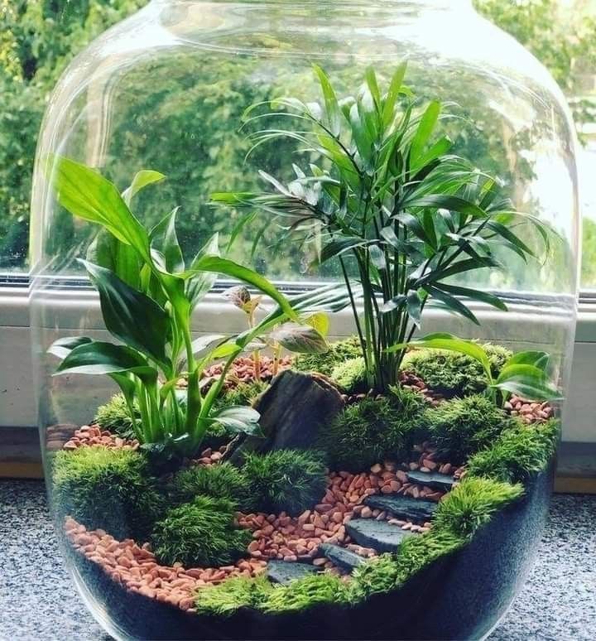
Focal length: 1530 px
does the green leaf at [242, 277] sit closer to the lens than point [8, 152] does Yes.
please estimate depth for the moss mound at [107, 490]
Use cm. 83.5 cm.
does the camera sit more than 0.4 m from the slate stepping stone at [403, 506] Yes.
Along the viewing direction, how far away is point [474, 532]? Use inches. 32.4 in.
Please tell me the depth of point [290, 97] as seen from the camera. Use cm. 86.3 cm.
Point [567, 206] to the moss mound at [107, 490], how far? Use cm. 32.2 cm.
